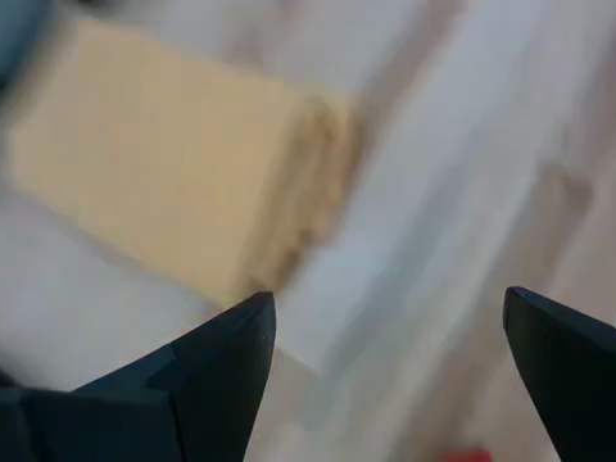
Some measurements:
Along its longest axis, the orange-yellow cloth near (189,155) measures 200 millimetres.
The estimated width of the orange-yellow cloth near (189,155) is 127 millimetres.
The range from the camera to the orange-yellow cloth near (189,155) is 234 millimetres.
